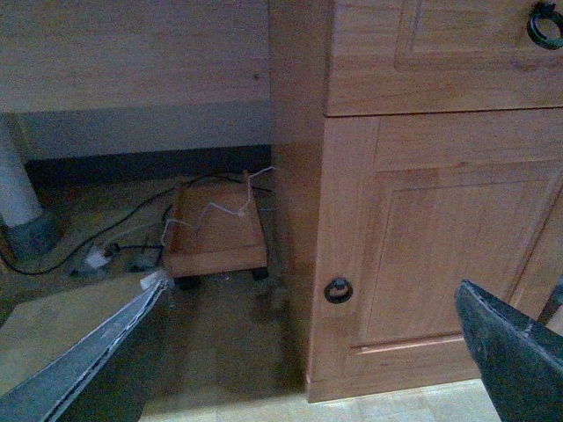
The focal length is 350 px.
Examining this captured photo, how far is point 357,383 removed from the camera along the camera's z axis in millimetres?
618

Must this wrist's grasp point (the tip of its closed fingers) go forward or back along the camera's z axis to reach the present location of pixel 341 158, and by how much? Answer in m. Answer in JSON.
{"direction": "forward", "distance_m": 0.285}

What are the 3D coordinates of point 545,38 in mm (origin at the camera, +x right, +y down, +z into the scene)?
(266, -178, 350)

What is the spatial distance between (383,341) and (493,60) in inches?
16.98

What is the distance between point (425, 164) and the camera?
0.41 m

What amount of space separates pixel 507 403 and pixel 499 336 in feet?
0.05

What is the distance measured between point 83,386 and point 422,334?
60.7cm

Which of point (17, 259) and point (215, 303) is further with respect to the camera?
point (17, 259)

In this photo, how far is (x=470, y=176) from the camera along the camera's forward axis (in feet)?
1.39

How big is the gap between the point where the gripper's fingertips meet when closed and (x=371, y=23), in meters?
0.31

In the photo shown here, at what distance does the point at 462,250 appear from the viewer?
49.2cm

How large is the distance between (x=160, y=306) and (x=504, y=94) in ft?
1.39

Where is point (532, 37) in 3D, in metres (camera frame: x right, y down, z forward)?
(0.253, -0.179, 0.350)

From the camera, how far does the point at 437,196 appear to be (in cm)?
43.4

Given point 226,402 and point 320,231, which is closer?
point 320,231

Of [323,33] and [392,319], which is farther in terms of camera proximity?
[392,319]

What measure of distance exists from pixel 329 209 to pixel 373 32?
0.630 ft

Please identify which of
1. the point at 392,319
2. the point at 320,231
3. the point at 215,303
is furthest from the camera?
the point at 215,303

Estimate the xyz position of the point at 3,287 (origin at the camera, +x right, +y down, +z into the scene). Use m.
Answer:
(-0.833, 0.218, 1.036)

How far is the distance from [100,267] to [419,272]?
99.7 centimetres

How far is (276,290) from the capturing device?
0.93 m

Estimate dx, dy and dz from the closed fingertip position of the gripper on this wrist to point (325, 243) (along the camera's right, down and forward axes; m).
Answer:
(0.047, 0.014, 0.349)

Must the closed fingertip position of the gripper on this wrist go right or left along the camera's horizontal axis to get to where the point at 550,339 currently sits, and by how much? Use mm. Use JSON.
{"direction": "right", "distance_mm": 50}

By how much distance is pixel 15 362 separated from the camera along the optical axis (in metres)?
0.79

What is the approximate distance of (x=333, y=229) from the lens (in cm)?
43.9

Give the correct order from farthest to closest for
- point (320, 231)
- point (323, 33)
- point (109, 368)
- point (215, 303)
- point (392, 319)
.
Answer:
point (215, 303)
point (392, 319)
point (320, 231)
point (323, 33)
point (109, 368)

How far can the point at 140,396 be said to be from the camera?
0.08m
